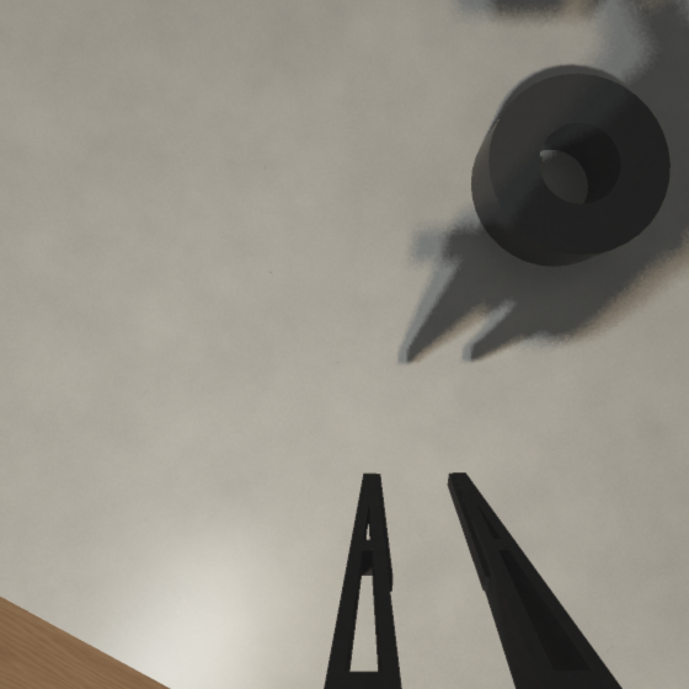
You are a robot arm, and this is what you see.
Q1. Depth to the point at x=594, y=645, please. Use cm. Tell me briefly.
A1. Seen from the camera, the point at x=594, y=645 lies at a depth of 15.8 centimeters.

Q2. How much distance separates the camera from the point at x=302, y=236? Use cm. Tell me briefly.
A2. The point at x=302, y=236 is at a depth of 16.1 centimeters.

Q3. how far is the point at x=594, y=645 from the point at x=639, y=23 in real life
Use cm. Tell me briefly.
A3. As the crow flies, the point at x=639, y=23 to the point at x=594, y=645 is 27.1 centimeters.

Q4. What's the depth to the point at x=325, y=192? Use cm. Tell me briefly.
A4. The point at x=325, y=192 sits 16.2 centimeters from the camera.

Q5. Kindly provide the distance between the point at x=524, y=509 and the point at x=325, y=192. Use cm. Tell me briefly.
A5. The distance from the point at x=524, y=509 to the point at x=325, y=192 is 15.9 centimeters.

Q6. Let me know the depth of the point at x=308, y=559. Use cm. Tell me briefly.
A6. The range from the camera to the point at x=308, y=559 is 15.6 centimeters.

